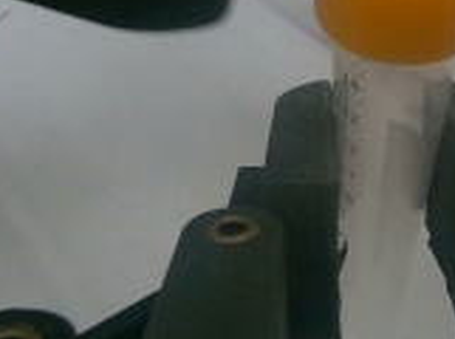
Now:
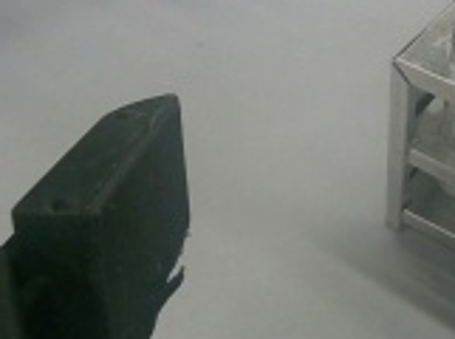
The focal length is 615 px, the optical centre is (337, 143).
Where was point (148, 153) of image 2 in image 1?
on the gripper
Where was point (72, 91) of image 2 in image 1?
hidden
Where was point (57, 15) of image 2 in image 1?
hidden
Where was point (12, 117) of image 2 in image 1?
hidden
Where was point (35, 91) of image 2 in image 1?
hidden
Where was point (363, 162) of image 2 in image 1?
out of view
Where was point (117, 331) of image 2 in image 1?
on the gripper
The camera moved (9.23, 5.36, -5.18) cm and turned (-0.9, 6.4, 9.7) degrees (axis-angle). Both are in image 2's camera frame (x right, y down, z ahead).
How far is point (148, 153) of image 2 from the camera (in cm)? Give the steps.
In image 1: it moves with the camera, so can't triangulate
Depth ≈ 8.7 cm
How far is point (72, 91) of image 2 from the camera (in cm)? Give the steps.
In image 1: hidden, so can't triangulate
Depth ≈ 25.6 cm
